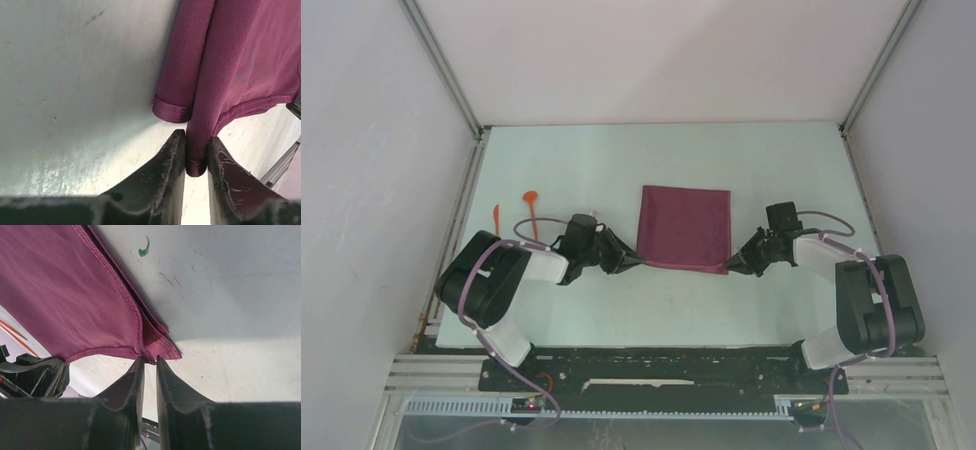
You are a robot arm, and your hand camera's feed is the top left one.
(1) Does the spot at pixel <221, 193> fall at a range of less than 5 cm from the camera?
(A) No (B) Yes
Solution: A
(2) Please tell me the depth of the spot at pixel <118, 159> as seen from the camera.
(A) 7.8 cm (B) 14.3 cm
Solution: B
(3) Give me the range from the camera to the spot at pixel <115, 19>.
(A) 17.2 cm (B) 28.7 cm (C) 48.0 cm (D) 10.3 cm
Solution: D
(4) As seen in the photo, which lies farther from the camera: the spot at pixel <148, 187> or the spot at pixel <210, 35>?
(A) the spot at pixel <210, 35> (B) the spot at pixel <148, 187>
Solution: A
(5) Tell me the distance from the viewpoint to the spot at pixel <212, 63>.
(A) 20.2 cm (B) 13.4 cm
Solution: B
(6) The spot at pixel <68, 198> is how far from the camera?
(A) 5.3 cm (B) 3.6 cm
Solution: B
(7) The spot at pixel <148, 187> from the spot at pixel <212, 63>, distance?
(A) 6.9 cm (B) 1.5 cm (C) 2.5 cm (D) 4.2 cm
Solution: A
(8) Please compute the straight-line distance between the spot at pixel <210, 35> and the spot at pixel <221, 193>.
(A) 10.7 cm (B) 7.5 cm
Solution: B
